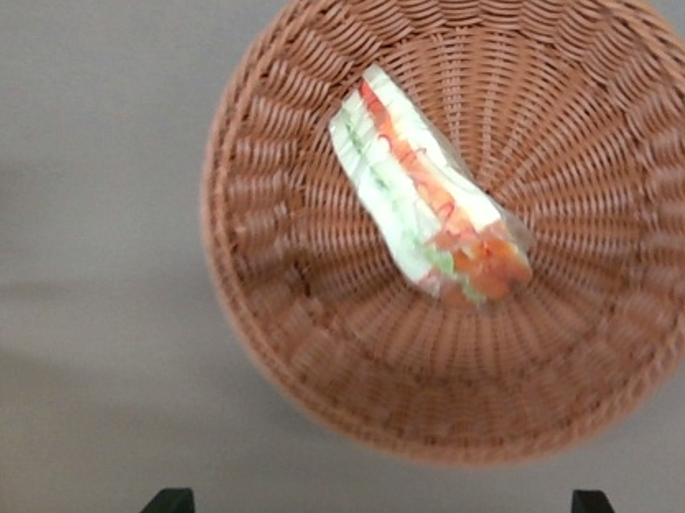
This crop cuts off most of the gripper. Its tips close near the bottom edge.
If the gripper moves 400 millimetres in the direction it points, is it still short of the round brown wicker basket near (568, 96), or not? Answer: no
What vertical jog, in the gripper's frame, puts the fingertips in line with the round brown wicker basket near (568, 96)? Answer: 132 millimetres up
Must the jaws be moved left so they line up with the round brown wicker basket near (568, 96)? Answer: no
